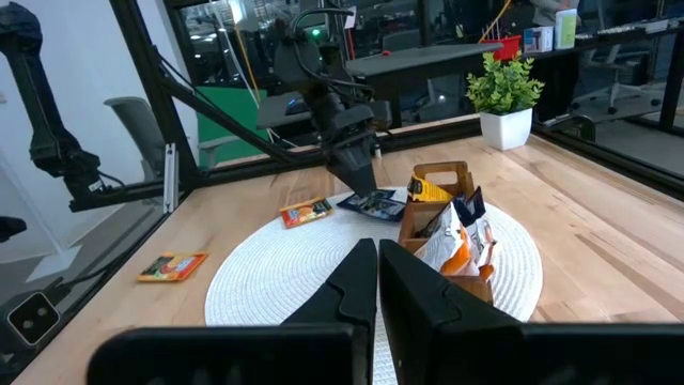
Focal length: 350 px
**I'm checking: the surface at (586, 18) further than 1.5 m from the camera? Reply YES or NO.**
YES

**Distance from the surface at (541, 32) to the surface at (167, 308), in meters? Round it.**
That's roughly 2.5 m.

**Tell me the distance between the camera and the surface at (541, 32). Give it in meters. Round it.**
Looks like 2.1 m.

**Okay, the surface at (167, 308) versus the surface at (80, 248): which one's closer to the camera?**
I'd say the surface at (167, 308).

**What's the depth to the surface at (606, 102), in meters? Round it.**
Roughly 3.1 m.

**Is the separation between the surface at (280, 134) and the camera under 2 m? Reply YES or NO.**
YES

